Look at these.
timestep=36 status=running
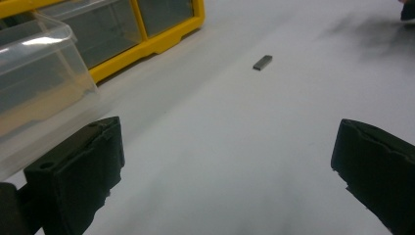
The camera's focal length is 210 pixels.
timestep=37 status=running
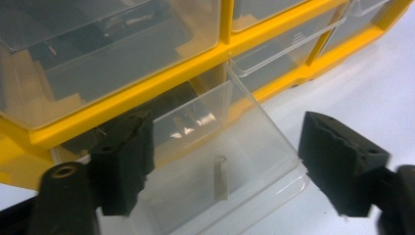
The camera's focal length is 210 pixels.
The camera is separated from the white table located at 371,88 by 10.0 inches.
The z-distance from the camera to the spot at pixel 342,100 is 9.8 inches.
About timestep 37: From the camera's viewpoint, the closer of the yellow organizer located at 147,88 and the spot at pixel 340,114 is the yellow organizer located at 147,88.
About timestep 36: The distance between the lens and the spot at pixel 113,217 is 6.4 inches.
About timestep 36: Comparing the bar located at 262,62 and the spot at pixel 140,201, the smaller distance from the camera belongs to the spot at pixel 140,201.
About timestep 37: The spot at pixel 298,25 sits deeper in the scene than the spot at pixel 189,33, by 1.4 inches.
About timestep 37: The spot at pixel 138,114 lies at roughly 3.9 inches from the camera.
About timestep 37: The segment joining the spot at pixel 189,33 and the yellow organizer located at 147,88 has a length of 1.5 inches.
